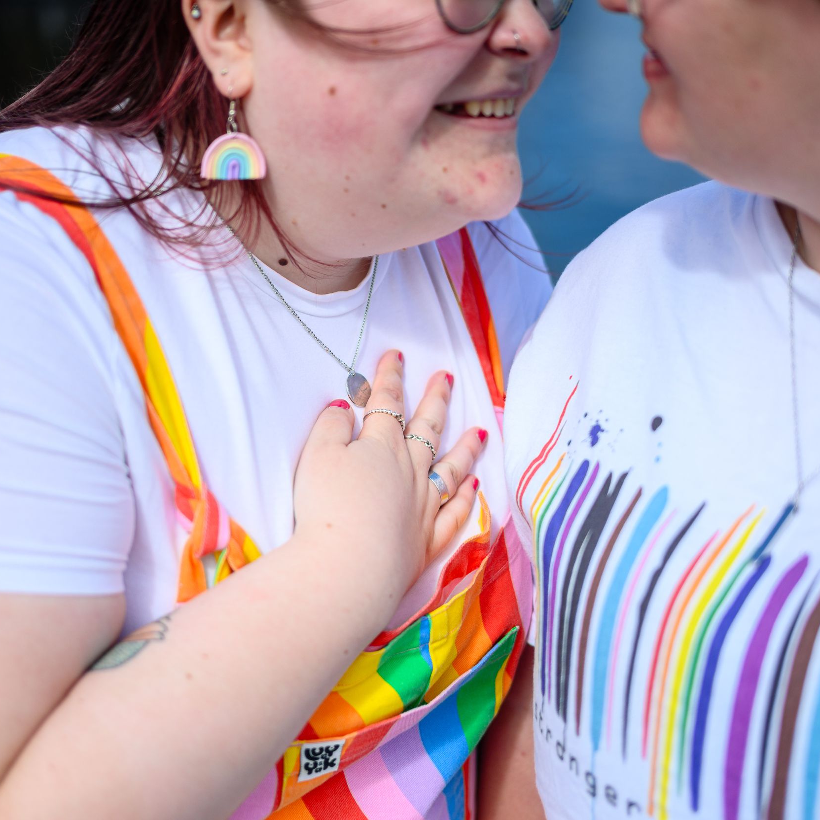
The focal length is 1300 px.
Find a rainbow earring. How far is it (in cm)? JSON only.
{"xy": [233, 154], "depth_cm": 87.3}
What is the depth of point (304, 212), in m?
0.897
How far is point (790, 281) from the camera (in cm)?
80.7
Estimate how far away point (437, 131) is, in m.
0.864
